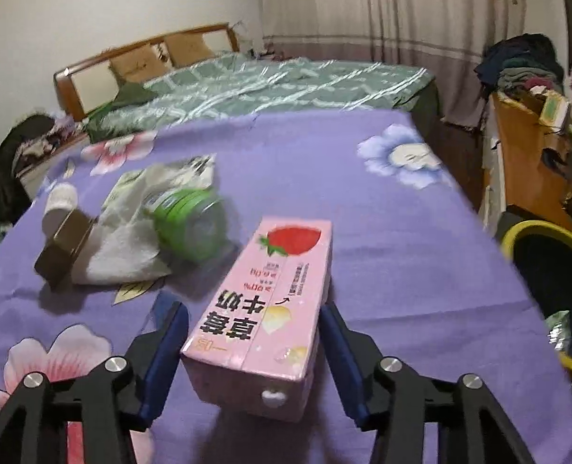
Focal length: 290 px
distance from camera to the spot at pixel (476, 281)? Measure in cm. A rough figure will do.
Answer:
18 centimetres
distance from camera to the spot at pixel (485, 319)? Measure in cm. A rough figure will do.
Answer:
16 centimetres
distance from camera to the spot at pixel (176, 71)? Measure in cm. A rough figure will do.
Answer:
195 centimetres
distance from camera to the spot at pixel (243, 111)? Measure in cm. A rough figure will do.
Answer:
106 centimetres
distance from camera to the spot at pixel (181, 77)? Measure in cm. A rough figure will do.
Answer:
193 centimetres
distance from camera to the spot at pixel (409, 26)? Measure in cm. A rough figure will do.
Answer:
212 centimetres
